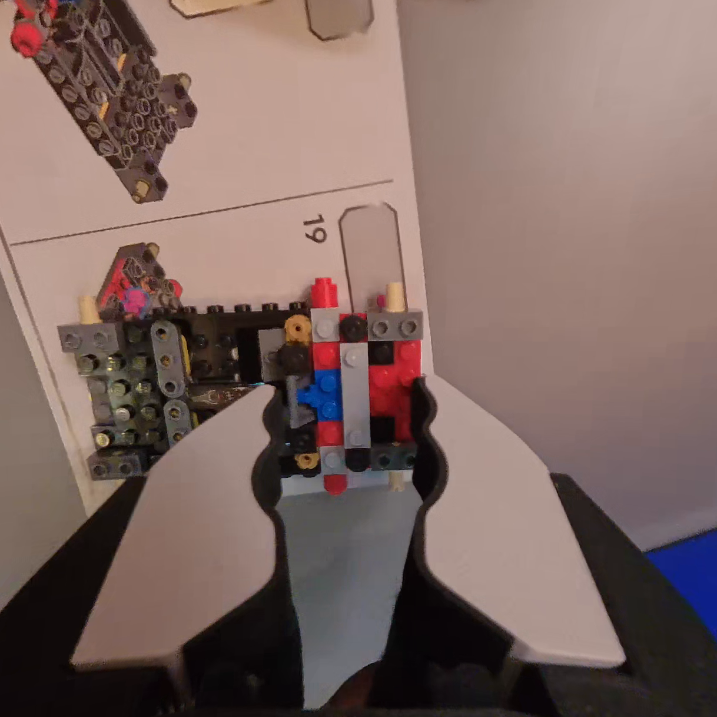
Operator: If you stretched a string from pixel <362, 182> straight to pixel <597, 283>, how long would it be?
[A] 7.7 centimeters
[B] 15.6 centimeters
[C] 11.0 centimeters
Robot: [A] 7.7 centimeters
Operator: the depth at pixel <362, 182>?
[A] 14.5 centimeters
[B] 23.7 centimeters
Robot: [A] 14.5 centimeters
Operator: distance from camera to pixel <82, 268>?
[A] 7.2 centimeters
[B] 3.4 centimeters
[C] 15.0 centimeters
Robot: [C] 15.0 centimeters
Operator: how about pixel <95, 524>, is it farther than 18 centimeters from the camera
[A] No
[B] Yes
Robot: [A] No
